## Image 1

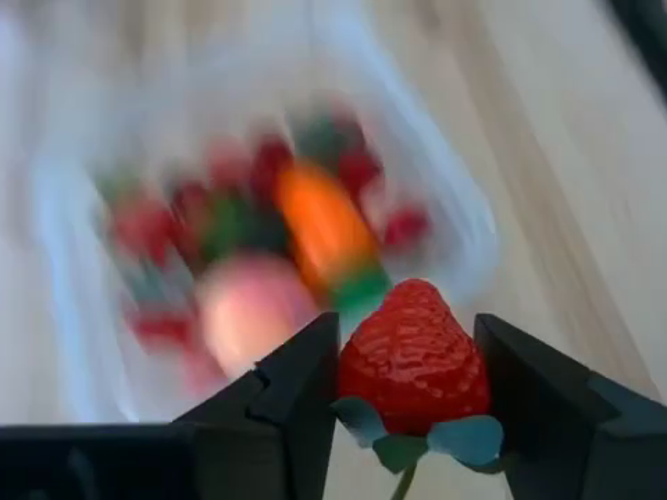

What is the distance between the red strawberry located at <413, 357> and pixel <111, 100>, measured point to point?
Around 0.308 m.
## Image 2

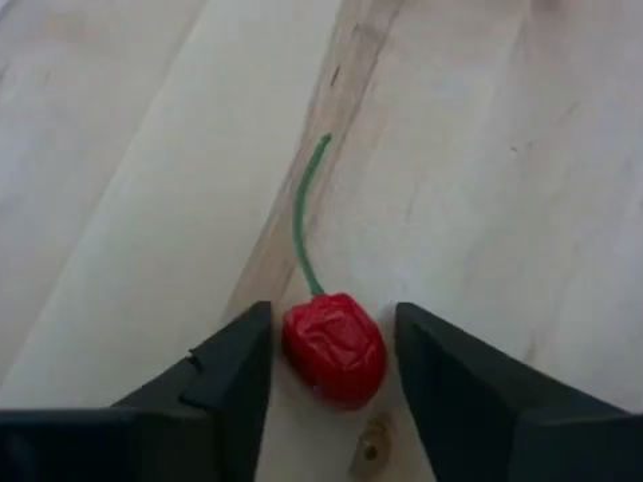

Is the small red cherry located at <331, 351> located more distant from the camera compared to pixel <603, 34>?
No
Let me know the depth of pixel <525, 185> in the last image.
Estimated at 0.127 m.
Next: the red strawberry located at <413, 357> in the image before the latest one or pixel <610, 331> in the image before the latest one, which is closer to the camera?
The red strawberry located at <413, 357> in the image before the latest one.
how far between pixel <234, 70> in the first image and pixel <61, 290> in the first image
About 0.176 m, straight-line.
